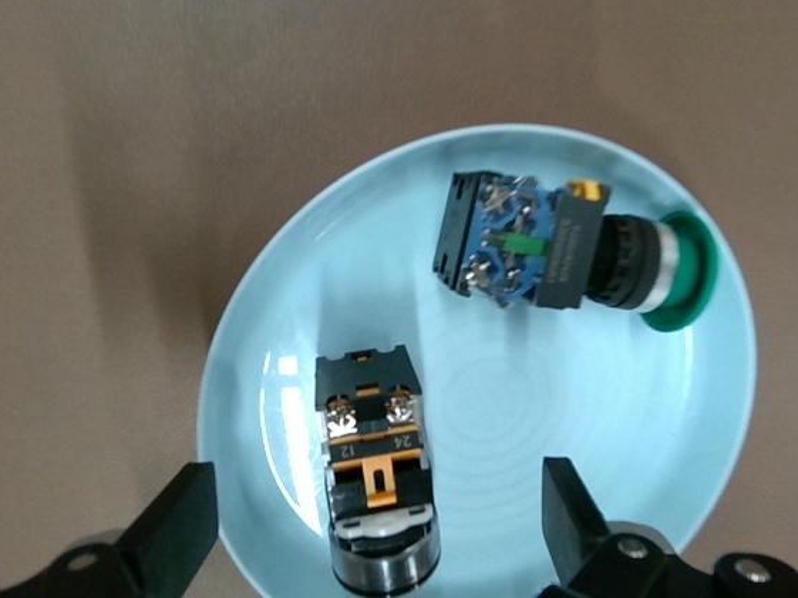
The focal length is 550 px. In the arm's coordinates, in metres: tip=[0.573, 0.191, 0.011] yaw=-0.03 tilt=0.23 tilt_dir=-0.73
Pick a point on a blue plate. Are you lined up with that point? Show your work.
Blue plate: pixel (524, 383)
Going straight down, the gripper lands at: (382, 471)
Error right in the image ~ 0.054 m
Error up in the image ~ 0.011 m
Image right, in the arm's axes = (cos(yaw), sin(yaw)) = (cos(-0.03), sin(-0.03)) = (1.000, -0.030)
Image up, in the arm's axes = (-sin(yaw), cos(yaw)) = (0.030, 1.000)
Move = error right * image right + error up * image up = 0.054 * (1.000, -0.030) + 0.011 * (0.030, 1.000) = (0.054, 0.009) m
Goal = tip + move = (0.573, 0.191) + (0.054, 0.009) = (0.627, 0.200) m
Length of the move = sqrt(0.054**2 + 0.009**2) = 0.055 m
Lined up (within 0.02 m)? 0.055 >= 0.02, so no
